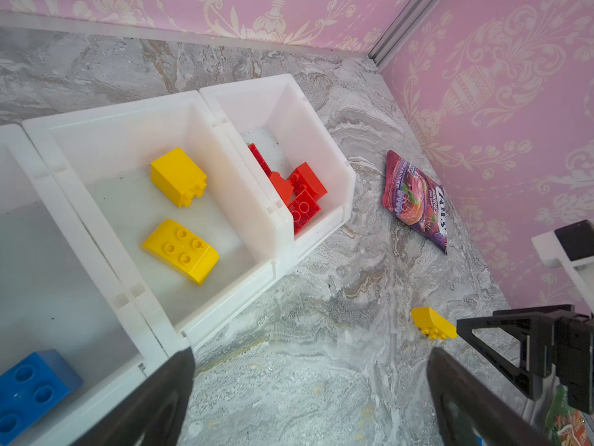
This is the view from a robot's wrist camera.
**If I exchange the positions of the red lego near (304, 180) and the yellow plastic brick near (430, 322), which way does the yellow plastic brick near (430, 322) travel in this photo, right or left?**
Left.

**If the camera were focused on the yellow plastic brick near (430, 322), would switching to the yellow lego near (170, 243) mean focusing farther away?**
No.

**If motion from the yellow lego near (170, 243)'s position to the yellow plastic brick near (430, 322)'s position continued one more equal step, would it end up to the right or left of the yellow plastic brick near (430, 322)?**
Right.

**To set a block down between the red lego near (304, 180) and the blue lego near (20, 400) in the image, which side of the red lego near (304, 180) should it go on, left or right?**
Left.

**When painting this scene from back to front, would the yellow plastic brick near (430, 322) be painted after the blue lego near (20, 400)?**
No.

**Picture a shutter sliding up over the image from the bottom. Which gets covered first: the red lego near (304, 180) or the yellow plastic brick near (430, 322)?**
The yellow plastic brick.

